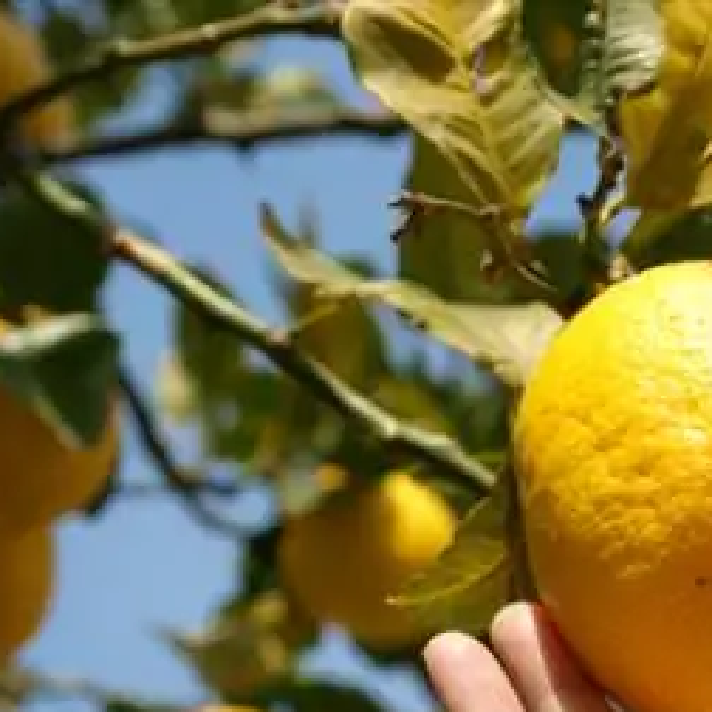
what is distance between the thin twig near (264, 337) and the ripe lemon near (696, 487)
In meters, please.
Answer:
0.299 m
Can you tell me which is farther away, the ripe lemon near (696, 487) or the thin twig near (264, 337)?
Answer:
the thin twig
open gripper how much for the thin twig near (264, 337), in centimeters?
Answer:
0.7 cm
